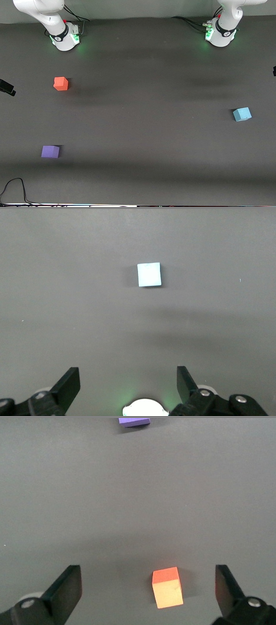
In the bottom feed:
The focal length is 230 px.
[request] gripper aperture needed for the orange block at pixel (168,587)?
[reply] 6.5 cm
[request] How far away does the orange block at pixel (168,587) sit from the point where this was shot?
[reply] 51.8 cm
